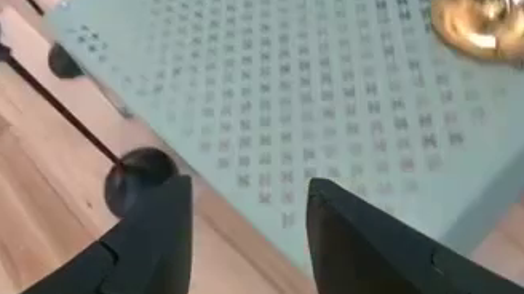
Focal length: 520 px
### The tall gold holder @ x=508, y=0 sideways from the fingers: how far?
Roughly 13.6 centimetres to the right for the tall gold holder @ x=508, y=0.

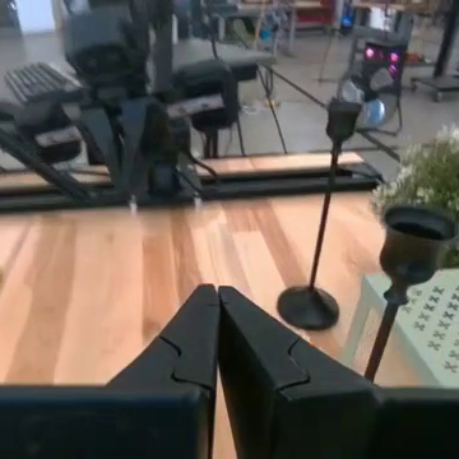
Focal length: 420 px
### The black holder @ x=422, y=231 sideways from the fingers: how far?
Roughly 9.9 centimetres to the right for the black holder @ x=422, y=231.

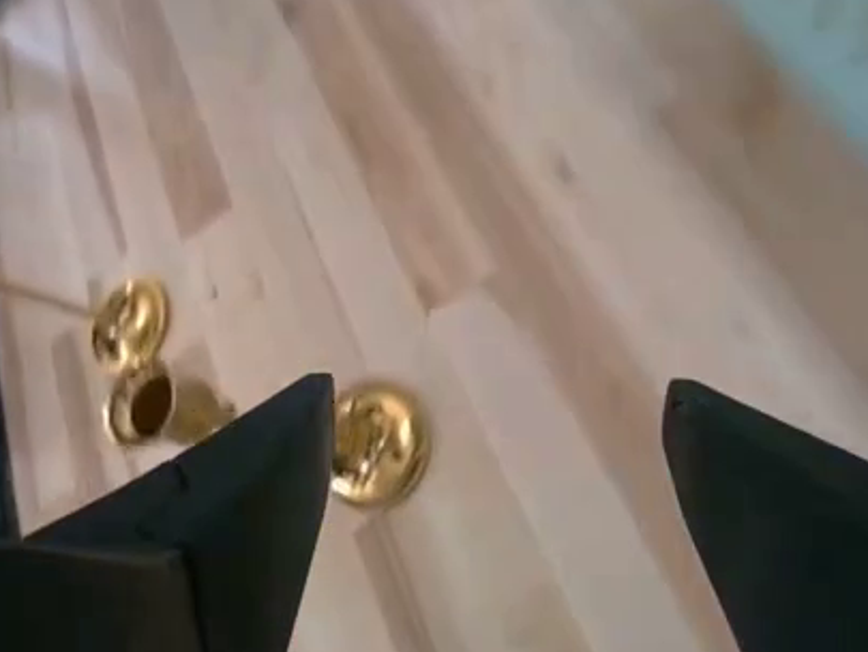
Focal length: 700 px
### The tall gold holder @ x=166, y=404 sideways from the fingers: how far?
Roughly 10.6 centimetres to the left for the tall gold holder @ x=166, y=404.

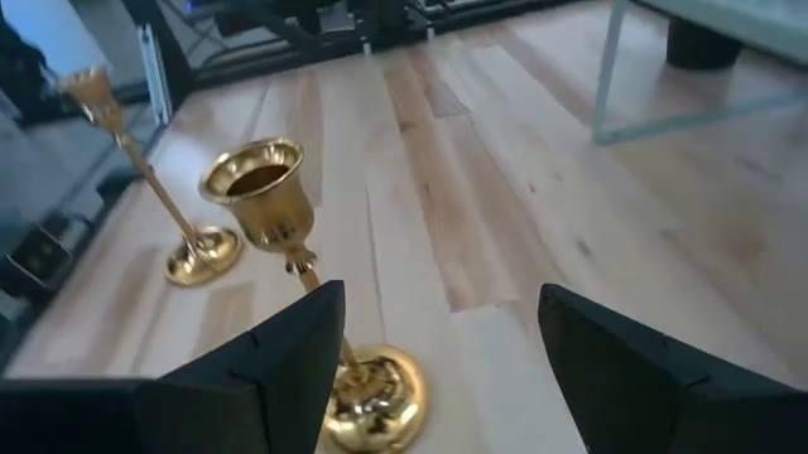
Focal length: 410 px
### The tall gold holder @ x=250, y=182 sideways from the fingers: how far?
Roughly 5.9 centimetres to the left for the tall gold holder @ x=250, y=182.

